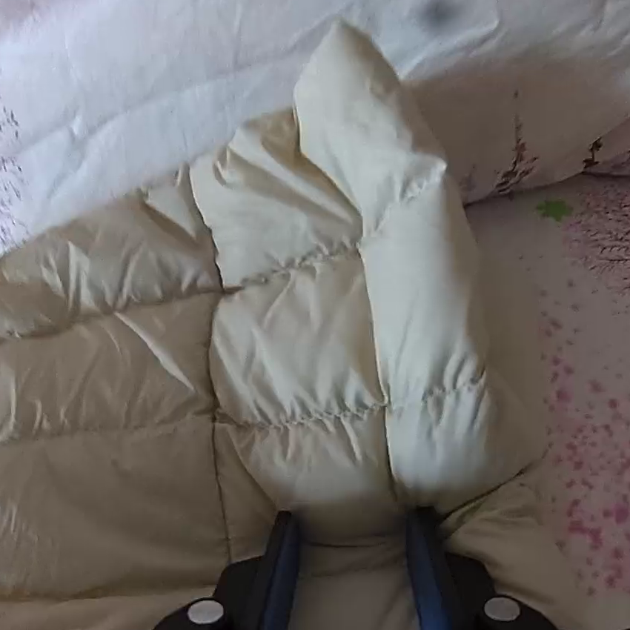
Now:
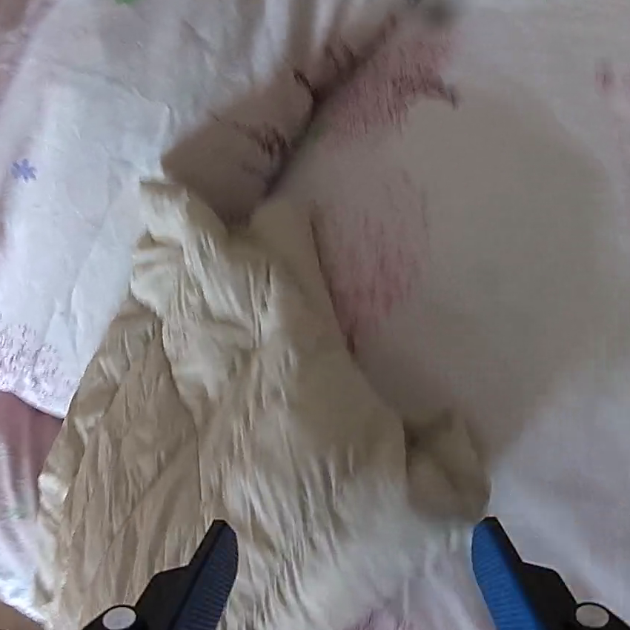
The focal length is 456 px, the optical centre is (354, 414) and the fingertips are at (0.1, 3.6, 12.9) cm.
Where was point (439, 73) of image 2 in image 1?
out of view
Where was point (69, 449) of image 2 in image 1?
out of view
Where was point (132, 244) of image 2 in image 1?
[252, 119]
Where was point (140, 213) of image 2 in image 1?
[303, 93]
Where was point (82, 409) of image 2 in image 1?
[1, 293]
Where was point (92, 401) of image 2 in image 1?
[24, 298]
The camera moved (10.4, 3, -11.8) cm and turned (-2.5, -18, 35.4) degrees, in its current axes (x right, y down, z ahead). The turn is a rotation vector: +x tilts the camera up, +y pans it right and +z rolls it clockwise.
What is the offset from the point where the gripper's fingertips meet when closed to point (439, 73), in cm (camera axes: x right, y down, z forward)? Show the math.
Match in image 1: out of view, so can't triangulate
Depth ≈ 20.9 cm
Right of the camera ≈ 5.0 cm
Down from the camera ≈ -20.1 cm
Offset = (right, down, depth) − fingertips = (5.0, -20.1, 20.9) − (0.1, 3.6, 12.9) = (4.9, -23.7, 8.0) cm
Would the fingertips close on that exact spot? no
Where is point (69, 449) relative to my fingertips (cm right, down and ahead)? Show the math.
Match in image 1: out of view, so can't triangulate
Depth ≈ 28.5 cm
Right of the camera ≈ -20.8 cm
Down from the camera ≈ 2.6 cm
Offset = (right, down, depth) − fingertips = (-20.8, 2.6, 28.5) − (0.1, 3.6, 12.9) = (-20.9, -1.0, 15.6) cm
Would the fingertips close on that exact spot? no
